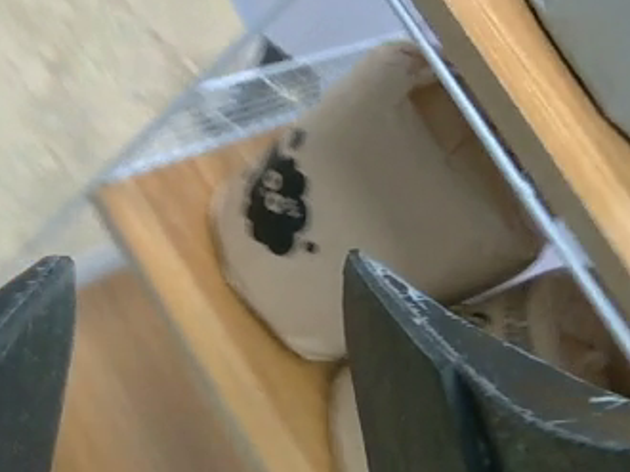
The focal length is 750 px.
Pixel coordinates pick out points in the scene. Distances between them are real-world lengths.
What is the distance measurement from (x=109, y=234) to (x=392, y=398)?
235 mm

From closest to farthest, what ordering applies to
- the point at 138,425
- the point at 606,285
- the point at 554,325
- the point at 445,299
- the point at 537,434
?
1. the point at 537,434
2. the point at 606,285
3. the point at 554,325
4. the point at 445,299
5. the point at 138,425

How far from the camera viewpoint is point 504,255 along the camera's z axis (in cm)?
28.5

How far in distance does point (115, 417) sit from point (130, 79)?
33.7 centimetres

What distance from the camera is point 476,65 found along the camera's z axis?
221mm

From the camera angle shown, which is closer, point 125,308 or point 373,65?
point 373,65

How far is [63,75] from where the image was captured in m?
0.657

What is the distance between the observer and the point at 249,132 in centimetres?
40.2

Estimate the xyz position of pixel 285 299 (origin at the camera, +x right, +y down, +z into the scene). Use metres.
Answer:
(-0.014, 0.027, 0.330)

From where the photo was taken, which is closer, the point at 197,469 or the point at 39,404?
the point at 39,404

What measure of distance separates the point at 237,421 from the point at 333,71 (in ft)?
0.600

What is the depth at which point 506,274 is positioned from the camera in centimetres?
29.4

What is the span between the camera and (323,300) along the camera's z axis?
0.322m

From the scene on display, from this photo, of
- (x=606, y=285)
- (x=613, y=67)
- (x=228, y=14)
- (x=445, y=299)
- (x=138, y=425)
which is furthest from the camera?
(x=228, y=14)

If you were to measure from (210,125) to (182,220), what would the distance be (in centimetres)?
4.6

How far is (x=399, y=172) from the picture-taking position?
287 mm

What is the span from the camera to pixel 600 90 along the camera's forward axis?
0.850ft

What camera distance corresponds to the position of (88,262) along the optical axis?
1.936ft

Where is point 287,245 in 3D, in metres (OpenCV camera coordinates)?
(-0.012, 0.004, 0.320)

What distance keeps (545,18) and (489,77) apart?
0.060 meters

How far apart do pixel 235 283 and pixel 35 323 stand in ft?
0.760

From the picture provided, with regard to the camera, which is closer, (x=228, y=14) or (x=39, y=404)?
(x=39, y=404)

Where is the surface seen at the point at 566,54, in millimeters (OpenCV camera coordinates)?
(84, -62, 263)
